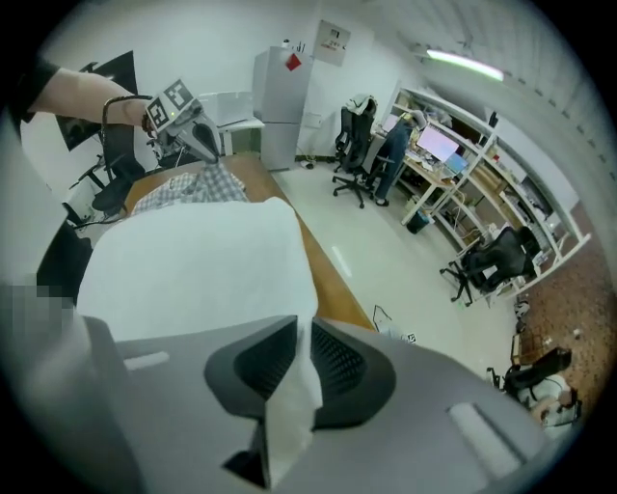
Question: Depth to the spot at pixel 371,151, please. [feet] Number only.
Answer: 4.1

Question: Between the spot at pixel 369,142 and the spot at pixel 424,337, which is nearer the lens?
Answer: spot at pixel 424,337

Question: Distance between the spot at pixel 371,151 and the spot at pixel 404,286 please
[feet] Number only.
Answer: 4.4

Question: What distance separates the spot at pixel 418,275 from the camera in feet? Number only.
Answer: 4.2

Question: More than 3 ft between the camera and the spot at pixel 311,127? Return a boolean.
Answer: True

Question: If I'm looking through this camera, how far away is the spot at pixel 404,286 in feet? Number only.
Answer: 3.8

